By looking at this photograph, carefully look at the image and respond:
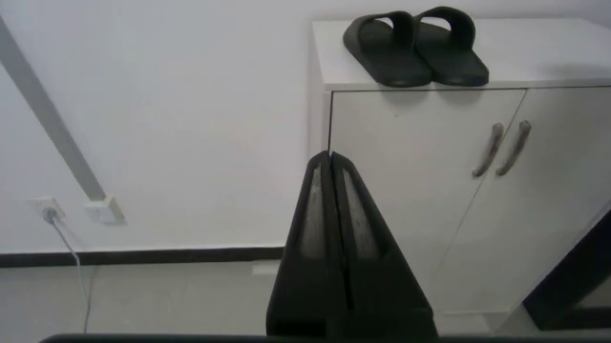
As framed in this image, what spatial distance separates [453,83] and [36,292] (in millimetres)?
1331

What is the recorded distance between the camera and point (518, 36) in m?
0.554

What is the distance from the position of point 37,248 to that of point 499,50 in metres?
1.383

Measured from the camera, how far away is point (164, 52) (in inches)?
25.66

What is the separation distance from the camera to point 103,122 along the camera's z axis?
2.444 feet

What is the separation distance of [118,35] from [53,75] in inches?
7.30

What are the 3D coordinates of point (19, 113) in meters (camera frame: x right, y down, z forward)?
(-0.655, -0.144, 0.720)

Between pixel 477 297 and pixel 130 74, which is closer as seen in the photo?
pixel 130 74

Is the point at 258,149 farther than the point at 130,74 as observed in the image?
Yes

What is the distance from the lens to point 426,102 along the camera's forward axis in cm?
41.9

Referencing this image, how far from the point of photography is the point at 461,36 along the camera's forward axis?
0.464 meters

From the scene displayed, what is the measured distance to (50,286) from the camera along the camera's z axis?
1.029m

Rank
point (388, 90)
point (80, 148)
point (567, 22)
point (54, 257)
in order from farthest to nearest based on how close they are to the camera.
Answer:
point (54, 257), point (80, 148), point (567, 22), point (388, 90)

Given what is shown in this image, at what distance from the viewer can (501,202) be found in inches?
22.30

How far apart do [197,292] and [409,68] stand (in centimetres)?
95.2

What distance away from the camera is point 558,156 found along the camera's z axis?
50.6 cm

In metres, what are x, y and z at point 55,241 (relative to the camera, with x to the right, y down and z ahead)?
(-0.798, 0.215, 1.006)

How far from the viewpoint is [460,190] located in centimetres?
53.7

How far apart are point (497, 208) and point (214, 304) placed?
85.7cm

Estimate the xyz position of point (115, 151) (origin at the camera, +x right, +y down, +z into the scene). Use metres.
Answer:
(-0.475, -0.063, 0.796)

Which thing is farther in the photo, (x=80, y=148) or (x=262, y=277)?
(x=262, y=277)

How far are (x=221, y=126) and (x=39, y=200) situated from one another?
0.601 metres

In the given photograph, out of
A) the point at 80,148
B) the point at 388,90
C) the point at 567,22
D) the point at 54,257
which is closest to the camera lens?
the point at 388,90
